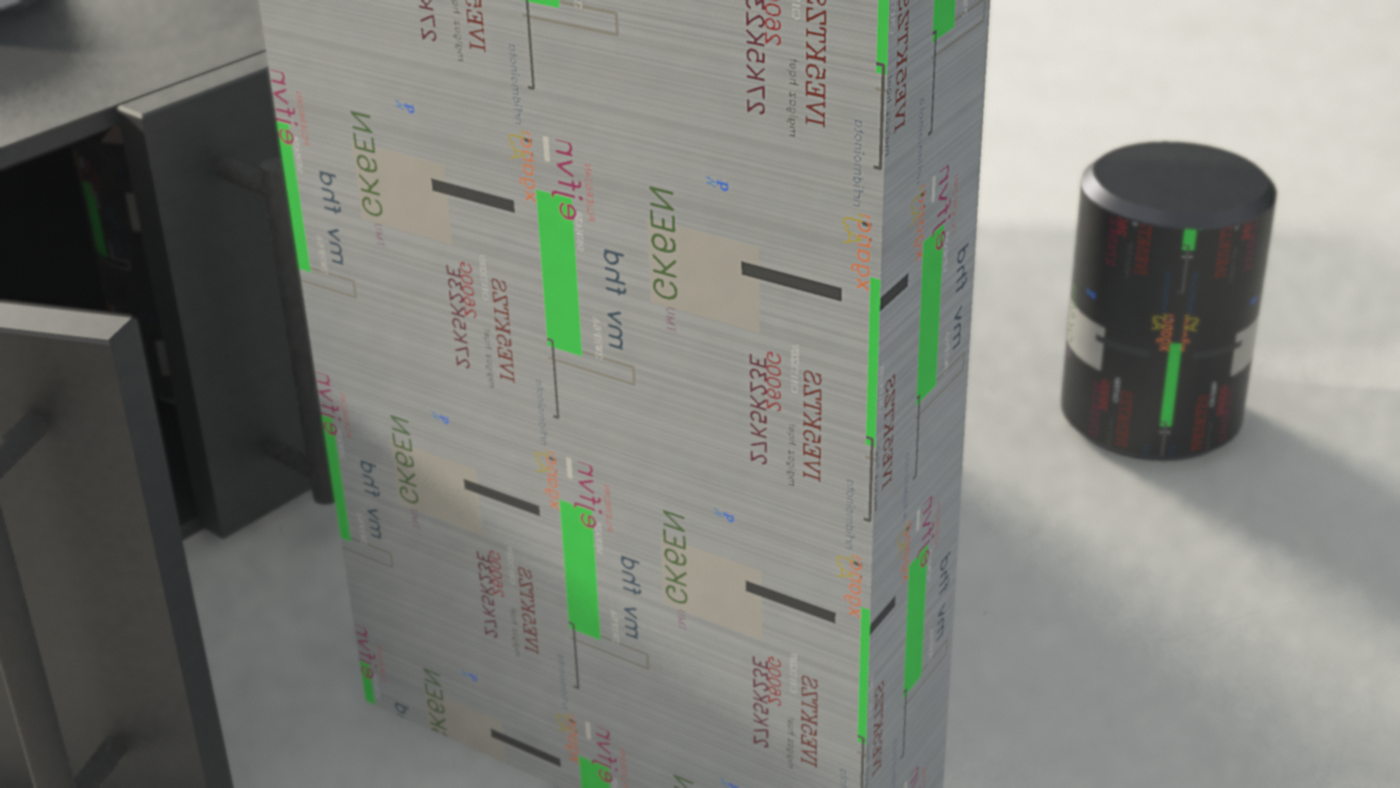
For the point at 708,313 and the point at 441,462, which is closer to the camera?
the point at 708,313

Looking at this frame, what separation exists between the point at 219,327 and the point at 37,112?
9.9 cm

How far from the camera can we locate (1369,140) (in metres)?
1.003

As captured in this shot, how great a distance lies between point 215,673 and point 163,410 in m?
0.173

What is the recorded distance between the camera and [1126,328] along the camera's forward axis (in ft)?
2.345

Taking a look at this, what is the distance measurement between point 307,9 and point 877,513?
20.0 centimetres

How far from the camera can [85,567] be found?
1.749 feet

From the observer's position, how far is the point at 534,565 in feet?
1.797

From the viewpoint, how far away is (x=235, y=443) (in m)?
0.697

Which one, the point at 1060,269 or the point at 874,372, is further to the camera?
the point at 1060,269

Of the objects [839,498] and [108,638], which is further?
[108,638]

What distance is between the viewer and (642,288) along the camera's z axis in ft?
1.553

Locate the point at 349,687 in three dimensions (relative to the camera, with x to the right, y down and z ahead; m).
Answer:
(-0.120, 0.101, 0.637)

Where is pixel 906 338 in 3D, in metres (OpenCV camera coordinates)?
(0.050, -0.014, 0.454)

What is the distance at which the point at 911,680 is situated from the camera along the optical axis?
0.524 m

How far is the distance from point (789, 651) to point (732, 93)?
0.160m

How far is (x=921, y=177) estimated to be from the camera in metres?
0.436
